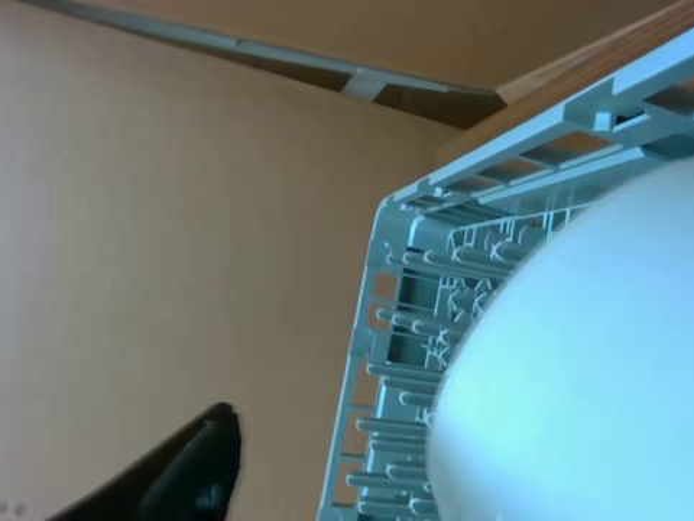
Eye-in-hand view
Query: How far off is the spot at pixel (357, 135) from whoever took this picture? Use a full sentence.
Result: The photo places the spot at pixel (357, 135) at a depth of 679 mm.
Query: How far off is the spot at pixel (443, 236) from whoever took this picture? Use a full sentence.
Result: The photo places the spot at pixel (443, 236) at a depth of 497 mm.
Query: How far off is the rack wall seen at (398, 290) from whoever took this picture? Use a full sentence.
Result: The photo places the rack wall seen at (398, 290) at a depth of 498 mm.
Query: How far off is the spot at pixel (120, 381) from whoever took this picture? Use a full sentence.
Result: The photo places the spot at pixel (120, 381) at a depth of 604 mm.
Query: How far off is the spot at pixel (236, 363) from whoever took this picture? Use a full sentence.
Result: The photo places the spot at pixel (236, 363) at a depth of 633 mm.
Query: How far off is the spot at pixel (204, 352) from whoever took this picture? Use a full sentence.
Result: The photo places the spot at pixel (204, 352) at a depth of 626 mm.
